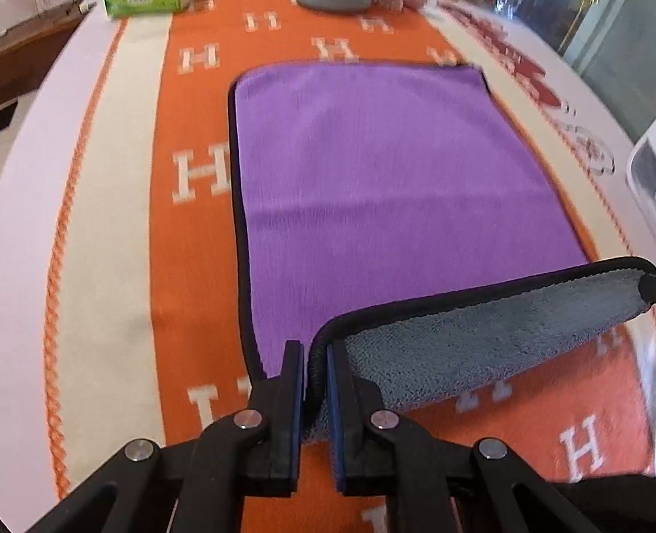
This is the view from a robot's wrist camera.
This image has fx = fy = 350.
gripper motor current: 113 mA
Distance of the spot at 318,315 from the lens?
20.1 cm

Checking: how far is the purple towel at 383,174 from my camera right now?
25.5 cm

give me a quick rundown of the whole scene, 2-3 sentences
A black two-finger gripper is at a cloth with a purple side, a grey side and black edging, which is partly folded over. It lies on an orange and cream covering patterned with letter H's. A few partly visible items sit around the far edges of the surface.

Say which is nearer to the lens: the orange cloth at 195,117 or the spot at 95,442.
the spot at 95,442

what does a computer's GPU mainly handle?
Graphics and parallel computation

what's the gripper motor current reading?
113 mA

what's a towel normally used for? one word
Drying

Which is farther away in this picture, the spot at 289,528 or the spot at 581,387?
the spot at 581,387

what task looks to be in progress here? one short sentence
The gripper seems to be folding or unfolding a two-sided cloth.

